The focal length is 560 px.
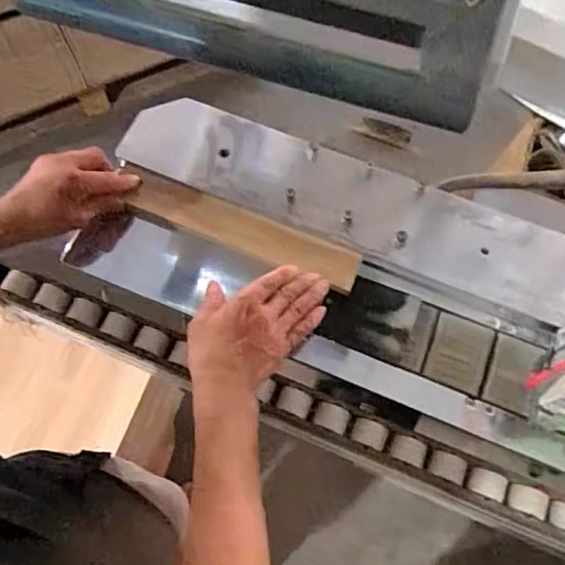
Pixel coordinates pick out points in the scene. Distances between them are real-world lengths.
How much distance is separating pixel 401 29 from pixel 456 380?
363mm

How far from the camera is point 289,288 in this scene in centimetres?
58.4

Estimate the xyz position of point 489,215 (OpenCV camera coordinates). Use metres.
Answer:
(0.234, -0.076, 0.634)

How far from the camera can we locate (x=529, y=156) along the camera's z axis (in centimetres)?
129.6

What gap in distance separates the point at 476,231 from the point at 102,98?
1597 mm

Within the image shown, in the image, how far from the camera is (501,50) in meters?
0.374

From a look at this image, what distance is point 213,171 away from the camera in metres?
0.656

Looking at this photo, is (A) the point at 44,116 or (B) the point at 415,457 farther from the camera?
(A) the point at 44,116

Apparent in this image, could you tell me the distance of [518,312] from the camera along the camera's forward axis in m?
0.618

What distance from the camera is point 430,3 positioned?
1.178 feet

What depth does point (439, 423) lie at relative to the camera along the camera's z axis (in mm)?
576

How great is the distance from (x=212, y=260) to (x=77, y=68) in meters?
1.236

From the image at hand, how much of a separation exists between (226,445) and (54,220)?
31.4cm

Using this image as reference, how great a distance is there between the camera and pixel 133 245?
94.0 centimetres

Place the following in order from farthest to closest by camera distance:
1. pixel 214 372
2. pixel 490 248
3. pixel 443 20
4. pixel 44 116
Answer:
pixel 44 116 → pixel 490 248 → pixel 214 372 → pixel 443 20

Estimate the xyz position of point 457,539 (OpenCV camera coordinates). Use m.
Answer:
(0.433, 0.635, 1.383)

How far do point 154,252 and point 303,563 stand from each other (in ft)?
2.969

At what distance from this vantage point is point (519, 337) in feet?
2.016

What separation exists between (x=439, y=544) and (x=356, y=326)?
1.033 m

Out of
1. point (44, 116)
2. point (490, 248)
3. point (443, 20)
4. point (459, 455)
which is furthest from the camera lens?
point (44, 116)

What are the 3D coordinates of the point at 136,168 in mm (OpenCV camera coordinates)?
(-171, -134, 656)

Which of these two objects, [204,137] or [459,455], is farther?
[204,137]

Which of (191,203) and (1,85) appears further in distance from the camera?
(1,85)
